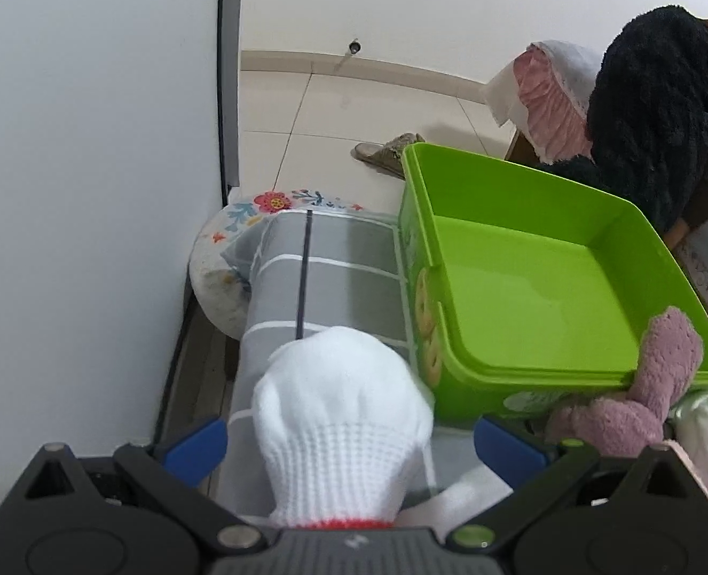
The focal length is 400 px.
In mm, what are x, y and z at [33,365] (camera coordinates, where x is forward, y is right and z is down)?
(176, -189, 37)

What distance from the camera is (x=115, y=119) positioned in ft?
0.809

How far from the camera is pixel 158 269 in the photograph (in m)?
0.378

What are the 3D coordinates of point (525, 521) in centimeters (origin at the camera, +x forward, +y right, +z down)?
(6.0, 3.2, 4.2)

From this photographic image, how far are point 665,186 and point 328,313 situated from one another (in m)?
0.451

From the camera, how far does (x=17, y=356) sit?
161 millimetres

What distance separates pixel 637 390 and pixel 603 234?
0.235 meters

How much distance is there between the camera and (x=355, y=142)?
3.482 feet

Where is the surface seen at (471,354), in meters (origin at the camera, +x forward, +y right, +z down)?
(0.171, 0.053, 0.029)

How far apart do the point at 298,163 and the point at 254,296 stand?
765mm

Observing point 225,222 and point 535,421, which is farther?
point 225,222

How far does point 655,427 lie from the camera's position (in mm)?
150

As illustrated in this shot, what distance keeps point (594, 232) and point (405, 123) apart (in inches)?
38.98

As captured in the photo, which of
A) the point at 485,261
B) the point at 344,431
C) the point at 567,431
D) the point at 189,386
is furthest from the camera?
the point at 189,386

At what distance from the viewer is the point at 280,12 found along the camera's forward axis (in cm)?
121.6

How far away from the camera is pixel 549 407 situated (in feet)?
0.655

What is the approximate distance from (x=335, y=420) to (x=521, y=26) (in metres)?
1.657

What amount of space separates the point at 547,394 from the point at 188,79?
0.460 metres

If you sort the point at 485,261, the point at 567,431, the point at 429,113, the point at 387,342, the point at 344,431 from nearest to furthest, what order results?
the point at 344,431, the point at 567,431, the point at 387,342, the point at 485,261, the point at 429,113

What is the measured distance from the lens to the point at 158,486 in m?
0.070

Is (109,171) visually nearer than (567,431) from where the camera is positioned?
No

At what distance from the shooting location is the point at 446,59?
4.487ft

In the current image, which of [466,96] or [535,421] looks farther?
[466,96]
